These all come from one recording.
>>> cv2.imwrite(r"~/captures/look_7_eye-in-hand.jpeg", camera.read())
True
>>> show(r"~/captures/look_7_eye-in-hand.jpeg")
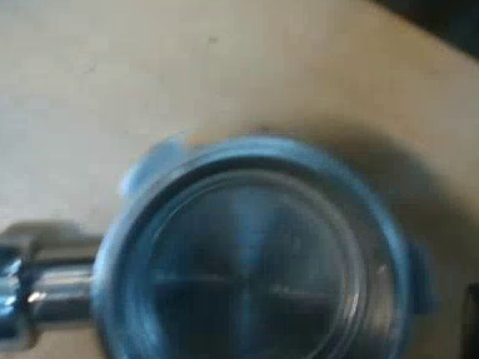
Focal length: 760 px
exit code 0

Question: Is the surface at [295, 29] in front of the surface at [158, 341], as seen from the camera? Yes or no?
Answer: no

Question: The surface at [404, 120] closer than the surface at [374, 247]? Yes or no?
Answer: no

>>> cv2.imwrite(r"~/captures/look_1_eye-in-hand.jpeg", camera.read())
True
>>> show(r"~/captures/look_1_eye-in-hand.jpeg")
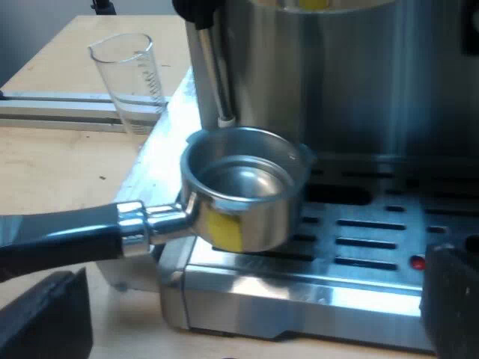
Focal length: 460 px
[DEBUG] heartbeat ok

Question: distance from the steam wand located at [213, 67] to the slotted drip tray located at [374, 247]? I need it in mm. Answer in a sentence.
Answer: Measured point to point, the steam wand located at [213, 67] and the slotted drip tray located at [374, 247] are 156 millimeters apart.

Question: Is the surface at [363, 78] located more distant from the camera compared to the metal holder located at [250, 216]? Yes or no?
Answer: yes

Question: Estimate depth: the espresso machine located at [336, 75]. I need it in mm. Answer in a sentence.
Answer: In this image, the depth of the espresso machine located at [336, 75] is roughly 301 millimeters.

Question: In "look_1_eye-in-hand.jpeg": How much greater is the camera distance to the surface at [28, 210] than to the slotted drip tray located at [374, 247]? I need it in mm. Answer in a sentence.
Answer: The additional distance from the camera to the surface at [28, 210], beyond the slotted drip tray located at [374, 247], is 142 millimeters.

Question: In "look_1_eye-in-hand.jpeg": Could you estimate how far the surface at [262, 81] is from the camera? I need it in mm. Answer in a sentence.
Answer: The surface at [262, 81] appears at a camera distance of 316 millimeters.

